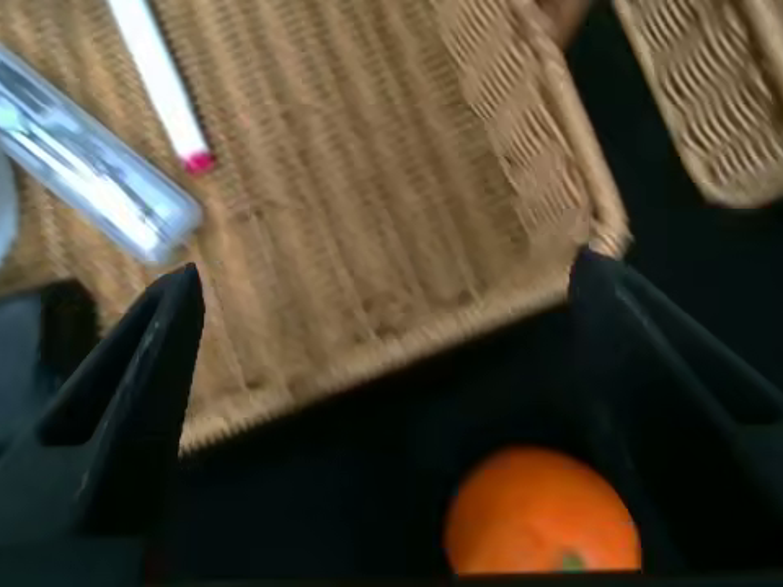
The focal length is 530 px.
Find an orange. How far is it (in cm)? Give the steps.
Position in the image: (544, 514)
Endpoints: (448, 513), (624, 506)
Size in the image = √((624 - 448)² + (513 - 506)²) = 176 px
Real size ≈ 6.7 cm
Distance from the camera = focal length · real size / size in the image = 530 · 6.7 / 176 = 20.2 cm
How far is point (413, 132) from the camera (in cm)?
25.6
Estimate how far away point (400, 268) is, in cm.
24.8
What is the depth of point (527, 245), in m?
0.247
